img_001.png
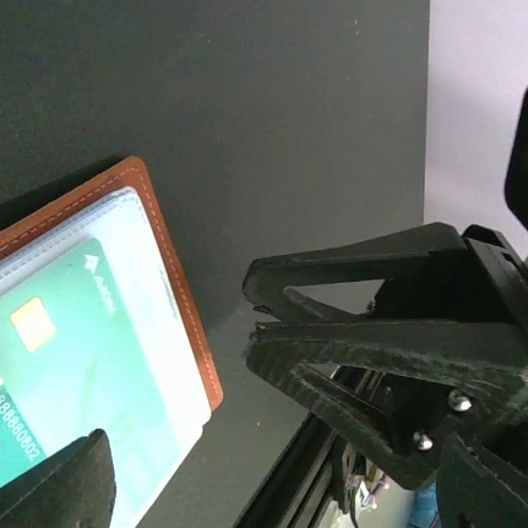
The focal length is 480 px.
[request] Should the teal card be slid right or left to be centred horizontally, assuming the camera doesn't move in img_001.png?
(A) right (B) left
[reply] (A) right
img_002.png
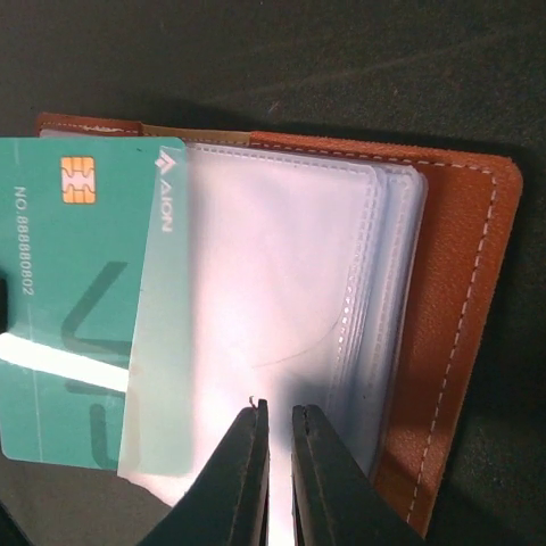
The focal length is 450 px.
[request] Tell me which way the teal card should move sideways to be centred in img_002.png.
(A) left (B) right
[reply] (B) right
